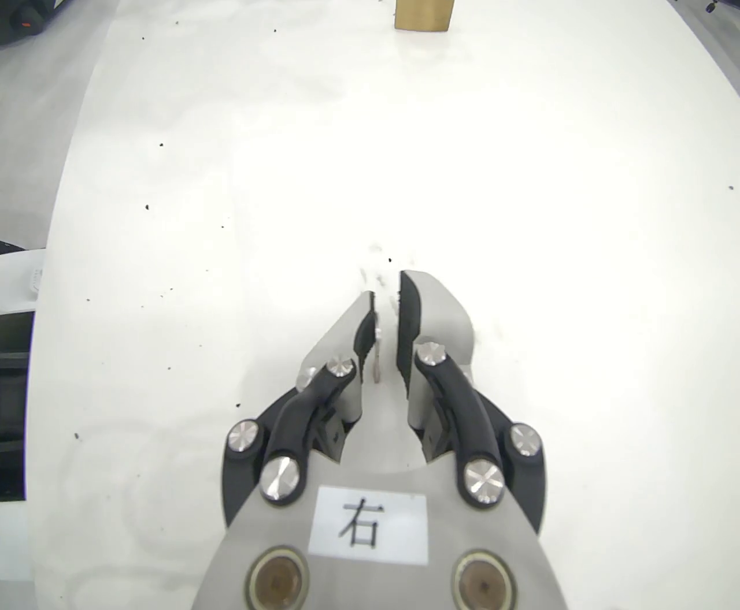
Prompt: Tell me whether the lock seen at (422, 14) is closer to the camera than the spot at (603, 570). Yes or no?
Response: No.

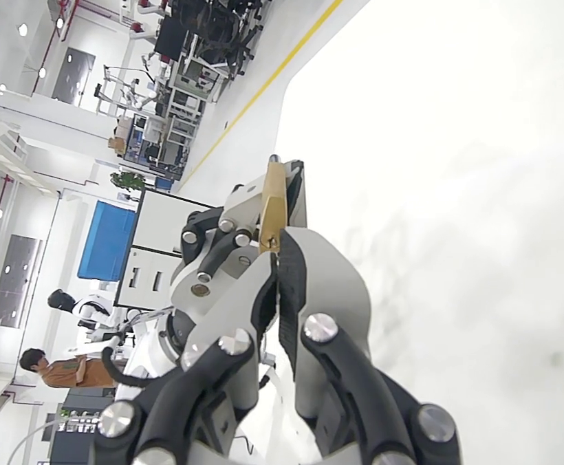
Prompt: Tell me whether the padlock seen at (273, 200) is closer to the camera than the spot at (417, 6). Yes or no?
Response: Yes.

